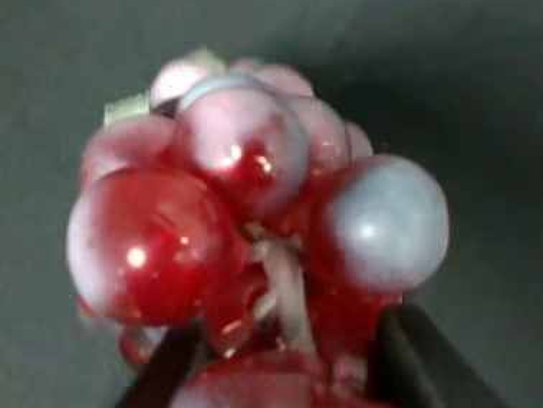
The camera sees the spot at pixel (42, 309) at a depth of 40.2 cm.
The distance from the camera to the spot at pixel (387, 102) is 44.1 cm.
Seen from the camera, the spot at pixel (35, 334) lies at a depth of 40.1 cm.
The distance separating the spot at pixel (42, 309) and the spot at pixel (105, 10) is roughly 14.6 cm.
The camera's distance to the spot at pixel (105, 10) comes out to 42.1 cm.
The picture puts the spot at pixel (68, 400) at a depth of 40.0 cm.
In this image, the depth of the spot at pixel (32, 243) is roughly 40.5 cm.
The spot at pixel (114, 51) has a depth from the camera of 42.0 cm.
